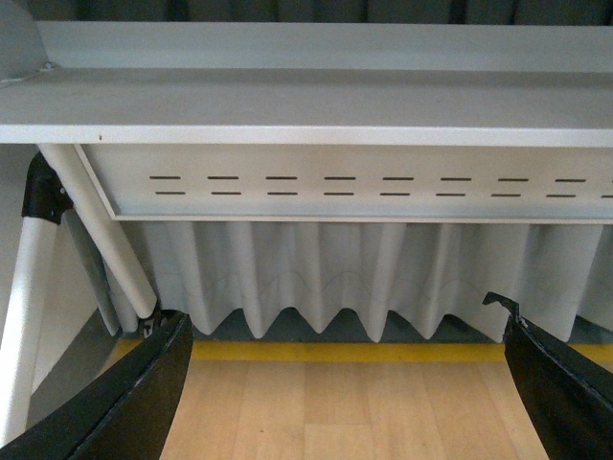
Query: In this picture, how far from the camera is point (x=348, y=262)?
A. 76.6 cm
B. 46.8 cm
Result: A.
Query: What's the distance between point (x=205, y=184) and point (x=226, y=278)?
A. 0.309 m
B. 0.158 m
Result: A.
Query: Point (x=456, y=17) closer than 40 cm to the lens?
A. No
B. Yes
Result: A.
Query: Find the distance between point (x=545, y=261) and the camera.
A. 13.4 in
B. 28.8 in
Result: B.
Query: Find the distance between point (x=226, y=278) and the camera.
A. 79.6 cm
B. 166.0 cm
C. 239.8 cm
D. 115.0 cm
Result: A.
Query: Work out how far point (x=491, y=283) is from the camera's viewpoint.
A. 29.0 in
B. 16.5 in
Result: A.
